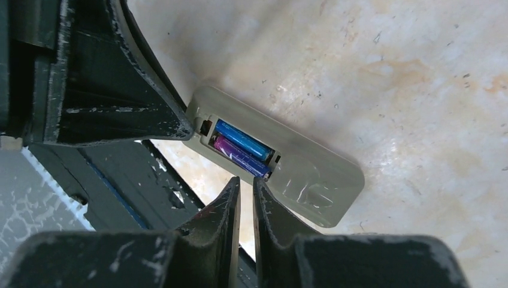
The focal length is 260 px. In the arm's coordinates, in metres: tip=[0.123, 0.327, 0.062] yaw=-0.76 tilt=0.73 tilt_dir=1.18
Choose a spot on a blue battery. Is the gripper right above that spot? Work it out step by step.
Blue battery: pixel (244, 141)
Where the gripper would land: (259, 169)
Gap right in the picture ≈ -0.012 m
Gap up in the picture ≈ 0.018 m
Picture right, in the arm's axes = (cos(yaw), sin(yaw)) = (cos(-0.76), sin(-0.76)) = (0.725, -0.689)
Picture up, in the arm's axes = (-sin(yaw), cos(yaw)) = (0.689, 0.725)
Move = gap right · picture right + gap up · picture up = -0.012 · (0.725, -0.689) + 0.018 · (0.689, 0.725) = (0.004, 0.021) m
Target = tip + move = (0.123, 0.327) + (0.004, 0.021) = (0.127, 0.348) m
Length of the move = √(0.004² + 0.021²) = 0.021 m
Lined up (within 0.02 m)? 0.021 ≥ 0.02, so no
